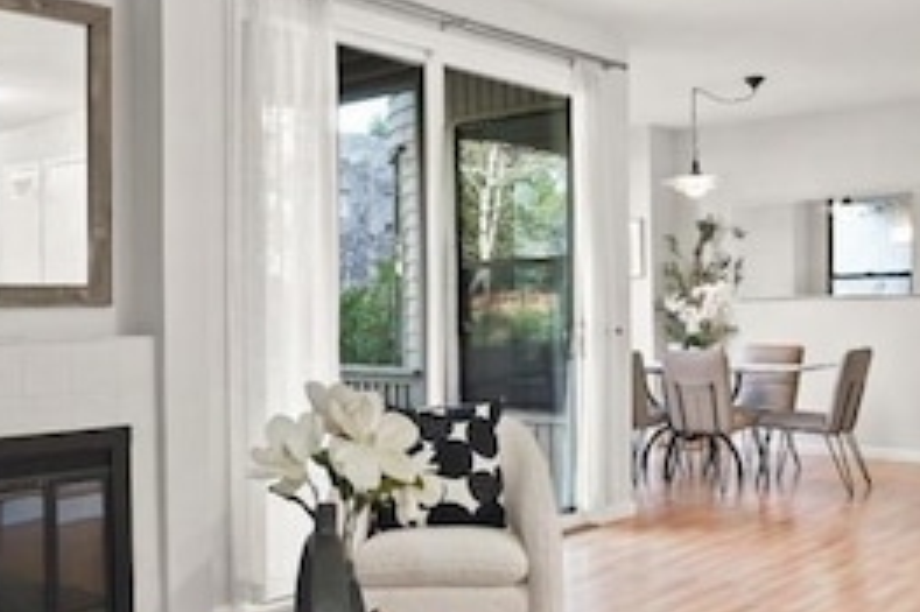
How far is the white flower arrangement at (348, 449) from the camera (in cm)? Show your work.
Edge pixels: (271, 417), (436, 504)
Real span ≈ 32.8 cm
Span in pixels = sqrt((436 - 271)^2 + (504 - 417)^2) = 187 px
Focal length ≈ 1120 px
Distance from the camera = focal length * real span / span in pixels = 1120 * 32.8 / 187 = 196.4 cm
